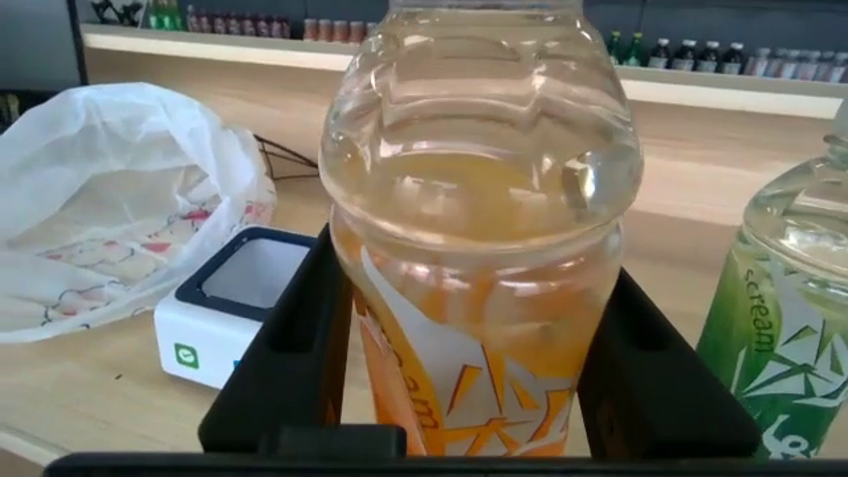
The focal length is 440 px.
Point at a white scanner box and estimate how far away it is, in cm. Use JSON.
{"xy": [239, 312], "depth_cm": 28.4}
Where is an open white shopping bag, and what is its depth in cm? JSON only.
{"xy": [119, 199], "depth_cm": 53.8}
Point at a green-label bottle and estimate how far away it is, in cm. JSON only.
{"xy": [795, 305], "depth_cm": 15.9}
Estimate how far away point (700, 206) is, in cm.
53.8
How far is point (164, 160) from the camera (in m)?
0.557
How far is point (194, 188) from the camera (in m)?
0.565
